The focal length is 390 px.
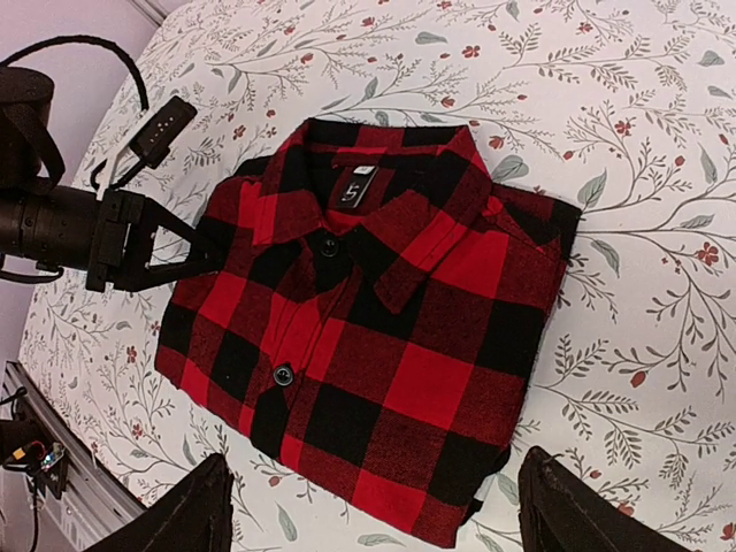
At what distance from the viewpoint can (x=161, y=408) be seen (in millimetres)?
305

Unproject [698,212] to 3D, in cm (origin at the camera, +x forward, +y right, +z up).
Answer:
(19.3, 21.6, 4.1)

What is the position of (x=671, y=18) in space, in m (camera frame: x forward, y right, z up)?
(0.228, 0.272, 0.231)

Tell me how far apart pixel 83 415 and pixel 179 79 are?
0.45 meters

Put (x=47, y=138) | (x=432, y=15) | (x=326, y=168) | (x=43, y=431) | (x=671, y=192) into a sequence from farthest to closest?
(x=43, y=431) > (x=432, y=15) > (x=326, y=168) > (x=671, y=192) > (x=47, y=138)

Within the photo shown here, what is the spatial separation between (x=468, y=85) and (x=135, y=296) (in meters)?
0.38

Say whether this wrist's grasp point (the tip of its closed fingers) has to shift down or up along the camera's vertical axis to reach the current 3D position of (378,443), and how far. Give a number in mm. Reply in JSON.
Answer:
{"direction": "down", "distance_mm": 40}

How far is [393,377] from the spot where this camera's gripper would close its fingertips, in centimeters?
11.8

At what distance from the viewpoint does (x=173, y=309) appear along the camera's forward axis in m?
0.29

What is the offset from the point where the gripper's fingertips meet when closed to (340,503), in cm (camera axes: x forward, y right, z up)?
(13.5, -2.0, -9.9)

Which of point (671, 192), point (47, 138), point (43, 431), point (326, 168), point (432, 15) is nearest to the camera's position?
point (47, 138)

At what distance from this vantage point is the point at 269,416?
8.97 inches

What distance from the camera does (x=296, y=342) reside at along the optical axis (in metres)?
0.23

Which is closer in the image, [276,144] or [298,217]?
[298,217]

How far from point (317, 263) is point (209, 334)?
9.7cm

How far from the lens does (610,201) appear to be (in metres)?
0.22

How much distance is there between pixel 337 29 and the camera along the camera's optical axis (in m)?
0.36

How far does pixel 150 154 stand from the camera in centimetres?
23.2

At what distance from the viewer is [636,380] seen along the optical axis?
0.19m

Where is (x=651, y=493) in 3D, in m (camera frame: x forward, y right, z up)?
(0.162, 0.163, -0.128)

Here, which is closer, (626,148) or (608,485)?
(608,485)

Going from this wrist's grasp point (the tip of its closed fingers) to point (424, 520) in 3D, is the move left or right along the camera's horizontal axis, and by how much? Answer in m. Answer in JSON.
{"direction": "right", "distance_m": 0.029}

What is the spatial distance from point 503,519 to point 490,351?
105 millimetres

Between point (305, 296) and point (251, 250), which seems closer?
point (305, 296)

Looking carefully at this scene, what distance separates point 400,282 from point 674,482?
209mm

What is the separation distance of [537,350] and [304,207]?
175 millimetres

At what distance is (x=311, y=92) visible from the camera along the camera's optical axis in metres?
0.34
